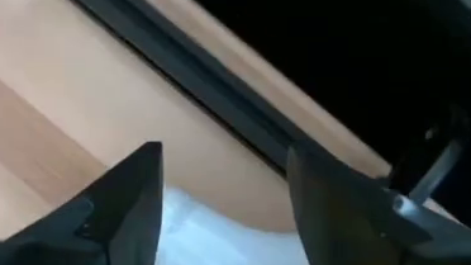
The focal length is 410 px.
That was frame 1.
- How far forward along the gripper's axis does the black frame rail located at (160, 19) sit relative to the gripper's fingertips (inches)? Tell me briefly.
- Roughly 3.2 inches ahead of the tips.
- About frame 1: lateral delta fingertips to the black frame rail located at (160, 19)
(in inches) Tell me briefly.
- About 1.0 inches to the left, I think.
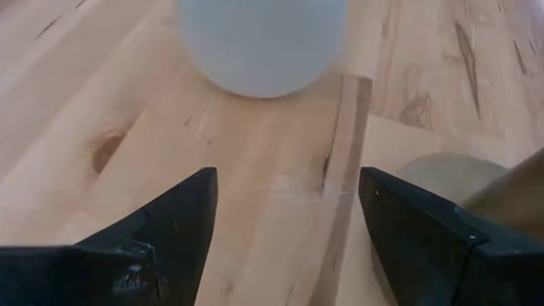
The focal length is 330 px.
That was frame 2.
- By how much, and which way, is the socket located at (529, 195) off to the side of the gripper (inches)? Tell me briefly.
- 3.0 inches to the right, roughly.
